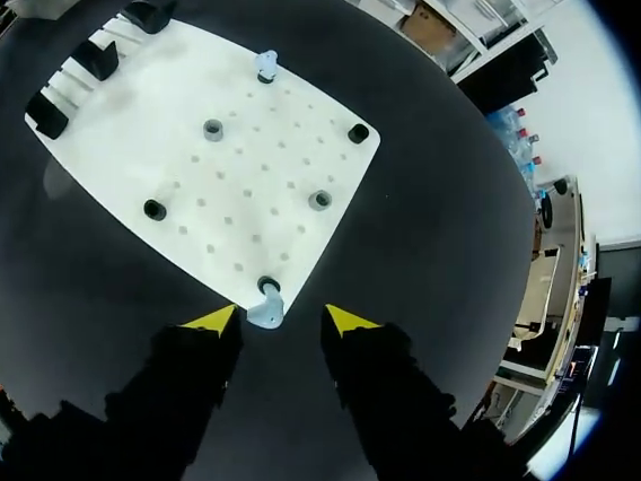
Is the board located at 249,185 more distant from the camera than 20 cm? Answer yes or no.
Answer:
no
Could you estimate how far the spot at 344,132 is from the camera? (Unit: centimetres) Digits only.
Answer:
16.3
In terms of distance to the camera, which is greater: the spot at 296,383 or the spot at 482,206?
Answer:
spot at 482,206
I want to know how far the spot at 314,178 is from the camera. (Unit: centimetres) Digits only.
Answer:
15.3
